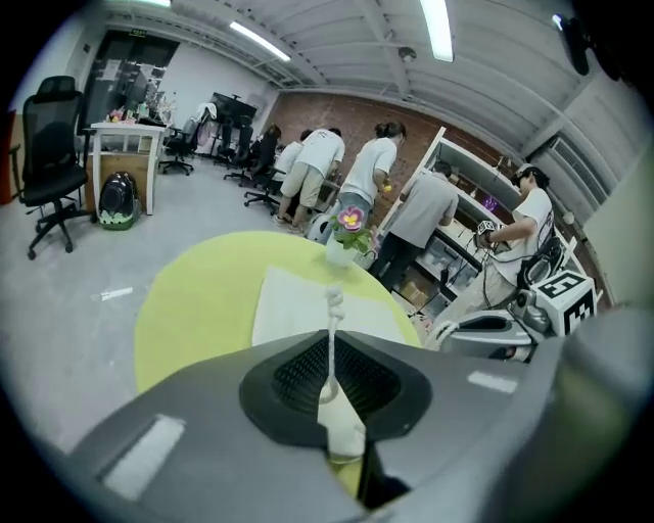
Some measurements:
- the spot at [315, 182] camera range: 5 ft
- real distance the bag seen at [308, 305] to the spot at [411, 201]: 4 ft
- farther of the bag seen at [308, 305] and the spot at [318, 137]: the spot at [318, 137]
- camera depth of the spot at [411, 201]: 4 ft
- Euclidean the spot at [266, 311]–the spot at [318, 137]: 6 ft
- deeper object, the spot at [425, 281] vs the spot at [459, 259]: the spot at [425, 281]
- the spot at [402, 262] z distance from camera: 5 ft
